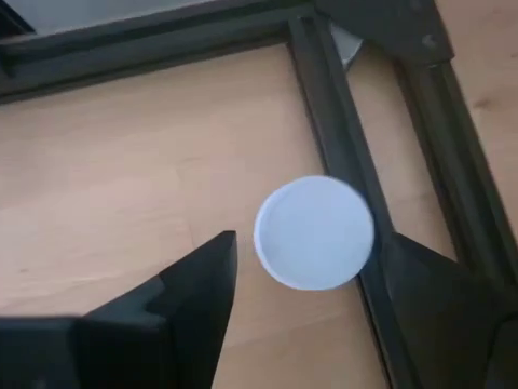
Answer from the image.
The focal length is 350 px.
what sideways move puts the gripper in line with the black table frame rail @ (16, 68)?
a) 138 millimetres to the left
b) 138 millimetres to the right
a)
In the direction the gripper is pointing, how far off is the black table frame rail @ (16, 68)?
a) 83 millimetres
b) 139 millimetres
a)
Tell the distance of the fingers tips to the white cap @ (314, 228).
10 millimetres
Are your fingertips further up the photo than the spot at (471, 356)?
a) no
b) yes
b)
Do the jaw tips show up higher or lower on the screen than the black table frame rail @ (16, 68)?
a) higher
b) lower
b)
